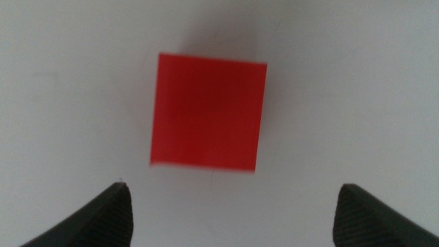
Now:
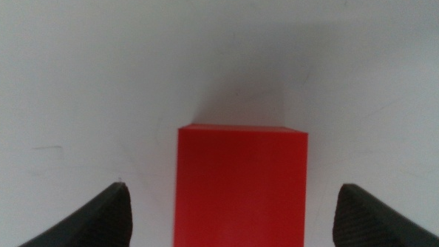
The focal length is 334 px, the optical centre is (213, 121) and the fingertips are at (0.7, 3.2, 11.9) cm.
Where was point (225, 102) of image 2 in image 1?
[205, 42]
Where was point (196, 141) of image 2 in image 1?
[174, 67]
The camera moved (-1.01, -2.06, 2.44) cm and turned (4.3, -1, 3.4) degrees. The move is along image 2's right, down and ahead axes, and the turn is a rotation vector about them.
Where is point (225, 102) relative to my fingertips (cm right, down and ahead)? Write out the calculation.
In image 1: (205, 42)
Lens distortion: small
With the camera's turn undone = (205, 42) rotated by (-4.3, 1, -3.4) degrees = (207, 68)
Disparity in y = 68 − 102 = -34 px
Pixels from centre = 68 − 121 = -53 px
Depth = (focal length × move down − pixels from centre × move ahead) ÷ disparity = (334 × (-2.06) − (-53) × 2.44) ÷ (-34) = (-688.04 − (-129.32)) ÷ (-34) = -558.72 ÷ (-34) = 16.4 cm
Right of the camera = (x − centre x) × depth ÷ focal length = (225 − 213) × 16.4 ÷ 334 = 0.6 cm
Down from the camera = (y − centre y) × depth ÷ focal length = (102 − 121) × 16.4 ÷ 334 = -0.9 cm
Offset = (right, down, depth) − fingertips = (0.6, -0.9, 16.4) − (0.7, 3.2, 11.9) = (-0.1, -4.1, 4.5) cm
Would the fingertips close on that exact spot? no
